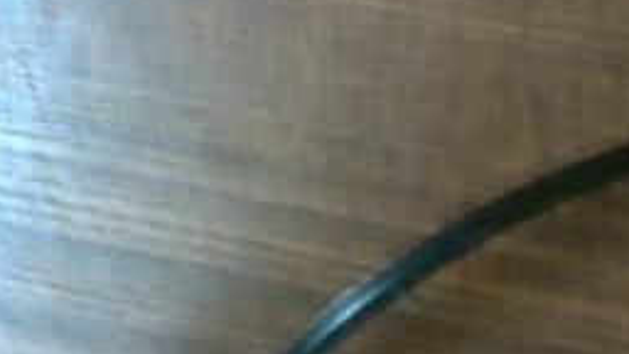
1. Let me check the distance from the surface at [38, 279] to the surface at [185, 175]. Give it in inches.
1.0 inches
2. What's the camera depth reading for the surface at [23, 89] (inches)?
4.1 inches
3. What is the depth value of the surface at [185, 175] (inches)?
4.0 inches
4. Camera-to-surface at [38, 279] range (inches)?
4.2 inches
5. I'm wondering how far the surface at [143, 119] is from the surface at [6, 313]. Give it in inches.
1.3 inches
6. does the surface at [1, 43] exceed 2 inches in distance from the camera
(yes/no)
yes
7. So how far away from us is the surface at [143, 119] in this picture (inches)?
4.0 inches
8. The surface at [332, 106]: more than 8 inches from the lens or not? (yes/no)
no
